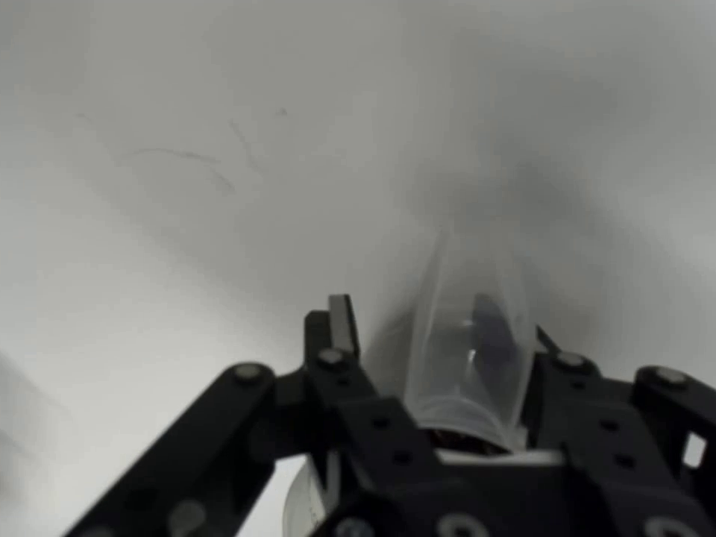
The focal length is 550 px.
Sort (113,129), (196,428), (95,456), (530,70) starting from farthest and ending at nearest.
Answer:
(95,456) > (113,129) > (530,70) > (196,428)

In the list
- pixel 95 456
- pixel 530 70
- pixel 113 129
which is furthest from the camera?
pixel 95 456

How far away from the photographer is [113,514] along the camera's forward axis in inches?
3.07

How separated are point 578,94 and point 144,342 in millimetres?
215

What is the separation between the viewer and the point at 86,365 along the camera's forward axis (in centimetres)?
26.4

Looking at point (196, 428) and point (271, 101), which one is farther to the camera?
point (271, 101)

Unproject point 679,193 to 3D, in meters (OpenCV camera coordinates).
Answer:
(0.118, -0.028, 0.214)

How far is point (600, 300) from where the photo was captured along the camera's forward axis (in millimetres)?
225

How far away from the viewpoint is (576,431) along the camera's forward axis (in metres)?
0.101

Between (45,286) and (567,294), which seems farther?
(45,286)

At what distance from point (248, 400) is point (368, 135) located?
144 mm

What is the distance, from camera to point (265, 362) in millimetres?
250

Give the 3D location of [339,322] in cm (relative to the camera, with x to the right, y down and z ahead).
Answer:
(-0.5, 1.5, 14.7)

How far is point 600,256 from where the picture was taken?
222mm

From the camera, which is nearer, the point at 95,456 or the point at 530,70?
the point at 530,70

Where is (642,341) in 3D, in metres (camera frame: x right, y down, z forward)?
(0.111, 0.029, 0.226)

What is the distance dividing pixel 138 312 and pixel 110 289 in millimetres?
17

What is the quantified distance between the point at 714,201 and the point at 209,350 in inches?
8.39

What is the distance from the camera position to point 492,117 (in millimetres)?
217

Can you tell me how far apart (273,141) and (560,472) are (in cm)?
17.3

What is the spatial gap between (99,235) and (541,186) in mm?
196

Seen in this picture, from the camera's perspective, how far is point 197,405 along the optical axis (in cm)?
10.5

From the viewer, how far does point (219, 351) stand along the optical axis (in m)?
0.252
